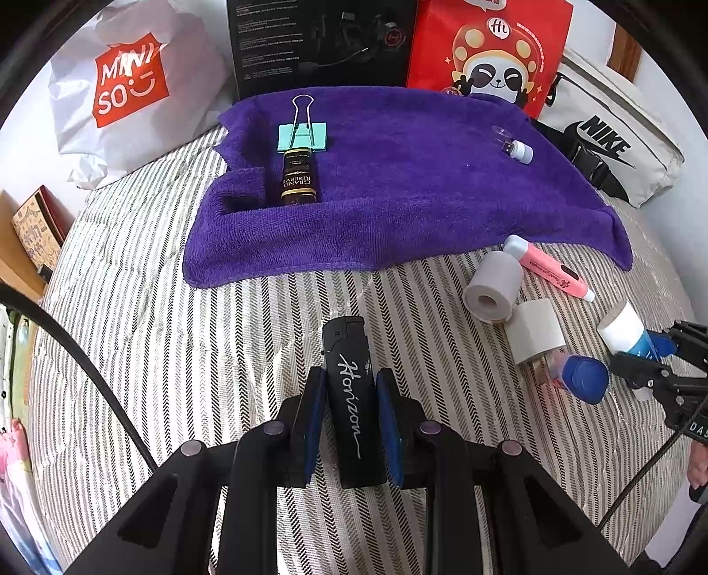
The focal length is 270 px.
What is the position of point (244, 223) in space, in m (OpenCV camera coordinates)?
(-0.052, -0.042, 0.123)

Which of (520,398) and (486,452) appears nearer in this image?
(486,452)

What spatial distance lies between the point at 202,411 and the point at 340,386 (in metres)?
0.073

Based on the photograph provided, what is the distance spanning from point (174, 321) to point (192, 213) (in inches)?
3.68

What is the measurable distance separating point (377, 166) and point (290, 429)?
0.197 metres

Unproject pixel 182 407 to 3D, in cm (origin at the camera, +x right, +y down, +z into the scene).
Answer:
(-8.7, 5.2, 11.6)

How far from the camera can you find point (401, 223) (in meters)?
0.136

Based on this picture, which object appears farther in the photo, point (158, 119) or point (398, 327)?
point (158, 119)

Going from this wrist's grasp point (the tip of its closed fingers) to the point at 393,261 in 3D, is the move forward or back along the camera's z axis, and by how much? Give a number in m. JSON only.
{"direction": "forward", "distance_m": 0.022}

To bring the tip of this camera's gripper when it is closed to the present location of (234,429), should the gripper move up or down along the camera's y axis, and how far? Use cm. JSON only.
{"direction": "down", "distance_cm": 2.4}

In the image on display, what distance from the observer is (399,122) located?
23.9 centimetres

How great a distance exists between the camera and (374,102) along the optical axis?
0.233 meters

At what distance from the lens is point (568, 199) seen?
0.202m

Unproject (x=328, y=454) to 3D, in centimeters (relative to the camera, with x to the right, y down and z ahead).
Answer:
(-0.9, 6.7, 11.0)

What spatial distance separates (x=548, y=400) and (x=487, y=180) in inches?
7.31

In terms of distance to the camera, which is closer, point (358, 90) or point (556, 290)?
point (556, 290)

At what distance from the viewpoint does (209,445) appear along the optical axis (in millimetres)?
108

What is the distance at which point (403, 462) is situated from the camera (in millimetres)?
68

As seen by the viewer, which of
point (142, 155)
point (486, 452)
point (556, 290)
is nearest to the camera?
point (486, 452)

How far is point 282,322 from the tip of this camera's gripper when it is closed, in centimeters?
4.5

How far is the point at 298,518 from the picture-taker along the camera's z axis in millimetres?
95

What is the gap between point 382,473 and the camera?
0.332ft

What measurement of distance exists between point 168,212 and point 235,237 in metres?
0.115

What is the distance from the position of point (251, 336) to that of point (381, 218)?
0.297 ft

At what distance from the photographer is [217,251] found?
133 millimetres

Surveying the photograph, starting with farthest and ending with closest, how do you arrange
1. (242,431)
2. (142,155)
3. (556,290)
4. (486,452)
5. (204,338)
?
(142,155) → (556,290) → (204,338) → (242,431) → (486,452)

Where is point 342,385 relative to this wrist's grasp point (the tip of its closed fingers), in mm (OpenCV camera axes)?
(-3, -1, -16)
